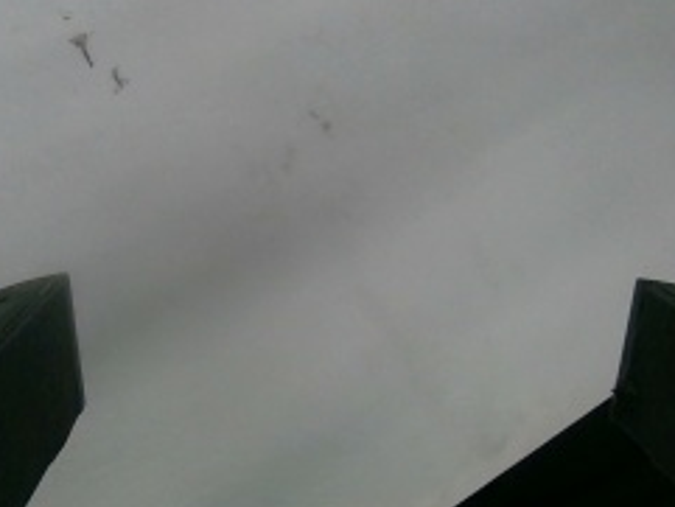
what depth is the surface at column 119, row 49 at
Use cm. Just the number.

13.5

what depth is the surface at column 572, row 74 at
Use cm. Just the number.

18.1

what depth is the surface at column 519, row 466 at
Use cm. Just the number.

19.3

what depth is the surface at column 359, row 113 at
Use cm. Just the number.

15.9

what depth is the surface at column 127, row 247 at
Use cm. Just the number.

14.2

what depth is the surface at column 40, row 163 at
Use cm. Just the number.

13.2

